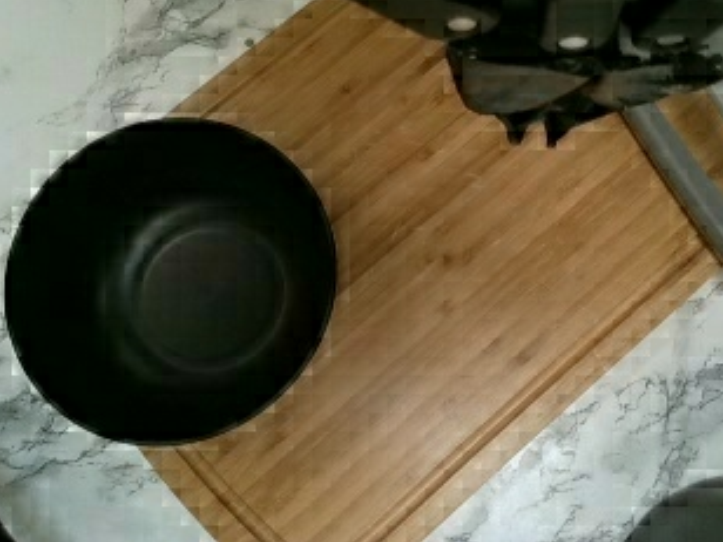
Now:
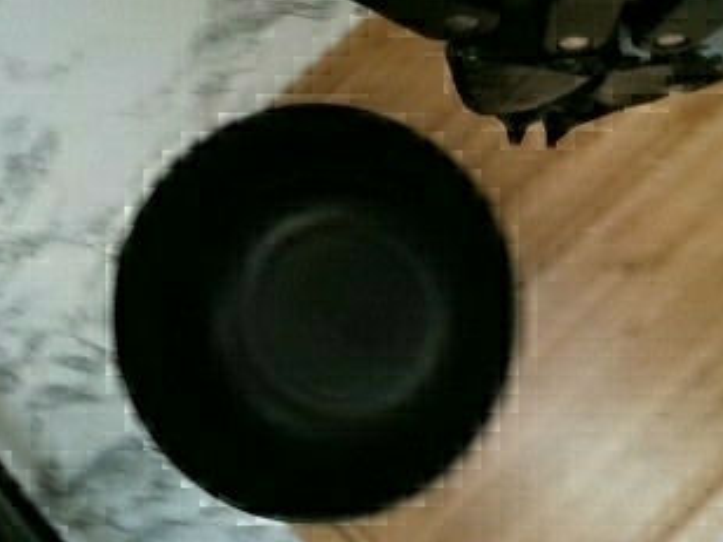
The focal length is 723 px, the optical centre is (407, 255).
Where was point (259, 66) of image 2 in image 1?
[158, 86]
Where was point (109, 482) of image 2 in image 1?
[5, 427]
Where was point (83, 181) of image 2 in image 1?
[2, 176]
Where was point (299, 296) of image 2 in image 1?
[175, 275]
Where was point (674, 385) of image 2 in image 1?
[474, 354]
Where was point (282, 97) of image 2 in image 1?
[173, 112]
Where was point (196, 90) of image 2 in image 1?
[104, 103]
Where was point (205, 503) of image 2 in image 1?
[87, 447]
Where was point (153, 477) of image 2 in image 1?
[43, 424]
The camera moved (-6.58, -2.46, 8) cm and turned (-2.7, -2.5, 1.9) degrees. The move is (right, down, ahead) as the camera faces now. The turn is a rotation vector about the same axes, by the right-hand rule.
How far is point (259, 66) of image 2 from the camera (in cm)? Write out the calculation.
In image 1: (158, 86)
Lens distortion: small
Corrected for the turn = (158, 86) rotated by (2.7, 2.5, -1.9) degrees = (184, 60)
Disparity in x = 184 − 259 = -75 px
Pixels from centre = 184 − 407 = -223 px
Depth = (focal length × move right − pixels from centre × move ahead) / disparity = (723 × (-6.58) − (-223) × 8) / (-75) = (-4757.34 − (-1784)) / (-75) = -2973.34 / (-75) = 39.6 cm
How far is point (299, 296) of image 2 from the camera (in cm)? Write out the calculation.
In image 1: (175, 275)
Lens distortion: small
Corrected for the turn = (175, 275) rotated by (2.7, 2.5, -1.9) degrees = (210, 248)
Disparity in x = 210 − 299 = -89 px
Pixels from centre = 210 − 407 = -197 px
Depth = (focal length × move right − pixels from centre × move ahead) / disparity = (723 × (-6.58) − (-197) × 8) / (-89) = (-4757.34 − (-1576)) / (-89) = -3181.34 / (-89) = 35.7 cm
